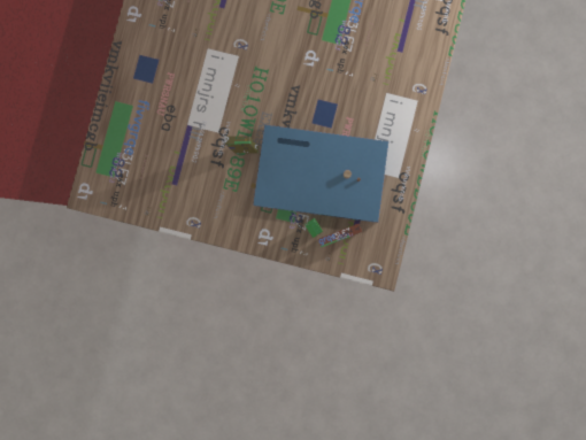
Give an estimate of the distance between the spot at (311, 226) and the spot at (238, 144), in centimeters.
17.0
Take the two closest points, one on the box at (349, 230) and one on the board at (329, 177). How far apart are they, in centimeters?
0.7
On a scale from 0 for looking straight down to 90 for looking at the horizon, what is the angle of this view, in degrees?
4
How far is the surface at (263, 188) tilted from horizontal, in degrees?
0
